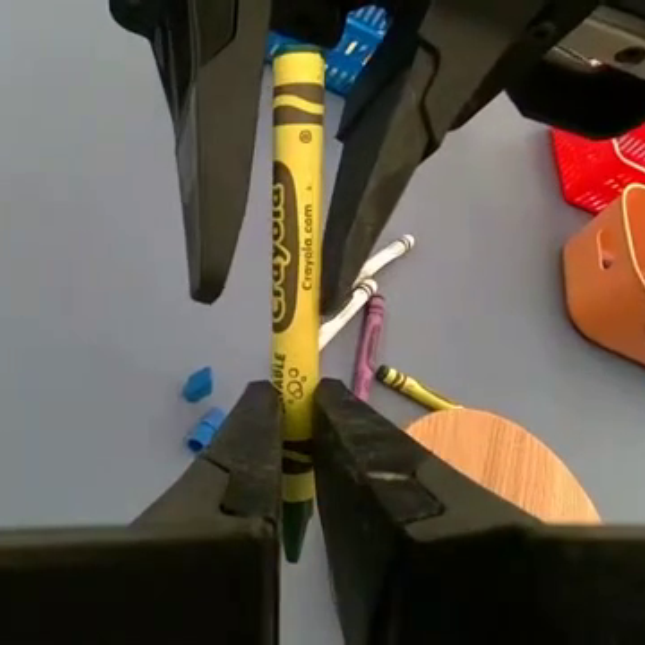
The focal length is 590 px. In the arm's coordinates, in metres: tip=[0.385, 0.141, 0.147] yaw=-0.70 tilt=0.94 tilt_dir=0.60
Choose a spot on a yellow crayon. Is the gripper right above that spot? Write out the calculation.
Yellow crayon: pixel (292, 233)
Where the gripper would land: (135, 546)
Error right in the image ≈ -0.010 m, ignoring height (the point only appears right of the landing spot because of the viewpoint)
Error up in the image ≈ 0.023 m
Image right, in the arm's axes = (cos(yaw), sin(yaw)) = (cos(-0.70), sin(-0.70)) = (0.765, -0.644)
Image up, in the arm's axes = (-sin(yaw), cos(yaw)) = (0.644, 0.765)
Move = error right × image right + error up × image up = -0.010 × (0.765, -0.644) + 0.023 × (0.644, 0.765) = (0.007, 0.024) m
Target = tip + move = (0.385, 0.141) + (0.007, 0.024) = (0.392, 0.165) m
Length of the move = √(0.007² + 0.024²) = 0.025 m
Lined up (within 0.02 m)? 0.025 ≥ 0.02, so no
